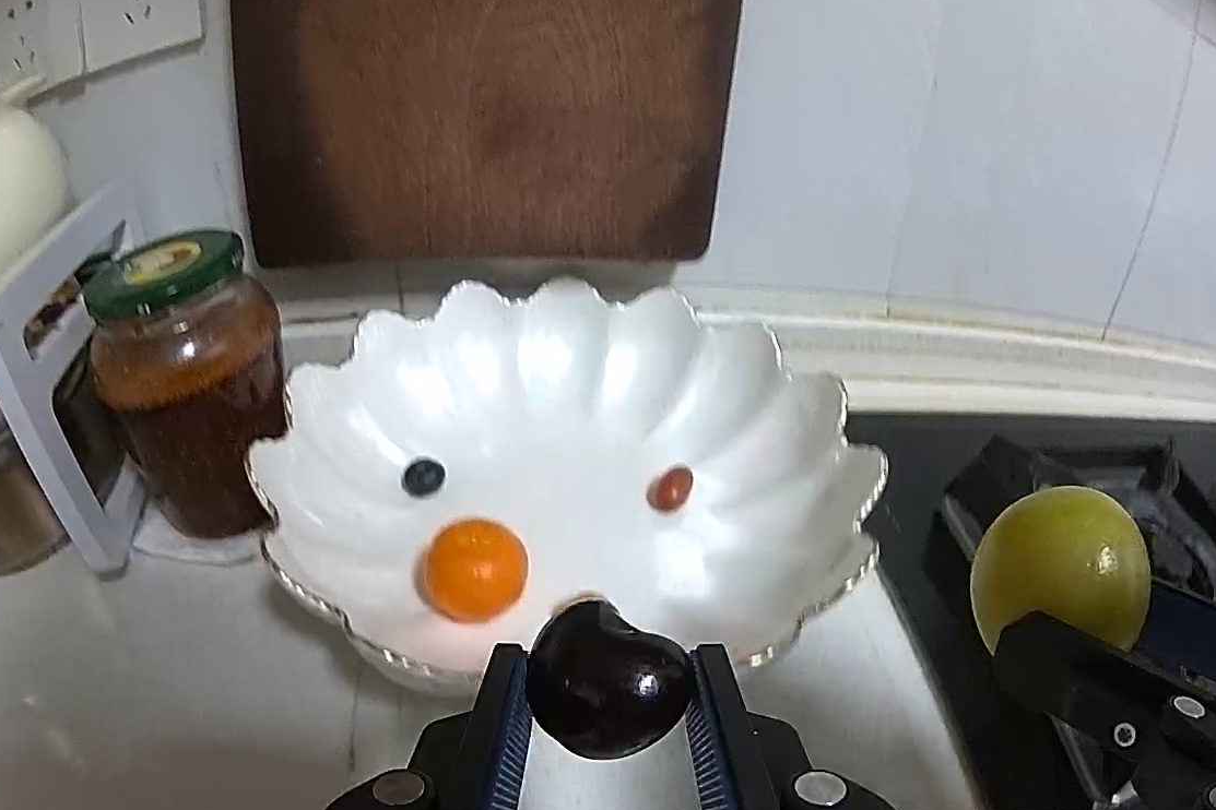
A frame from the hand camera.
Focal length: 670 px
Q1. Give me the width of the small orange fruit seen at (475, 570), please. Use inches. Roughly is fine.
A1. Maybe 2 inches.

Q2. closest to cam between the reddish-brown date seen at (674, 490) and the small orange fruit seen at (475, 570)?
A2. Going with the small orange fruit.

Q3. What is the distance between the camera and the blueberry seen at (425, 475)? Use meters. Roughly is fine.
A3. I'd say 0.34 meters.

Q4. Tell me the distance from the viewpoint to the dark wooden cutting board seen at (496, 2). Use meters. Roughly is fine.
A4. About 0.27 meters.

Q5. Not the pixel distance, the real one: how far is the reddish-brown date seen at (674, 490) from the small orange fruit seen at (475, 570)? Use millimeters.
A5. It's about 116 millimeters.

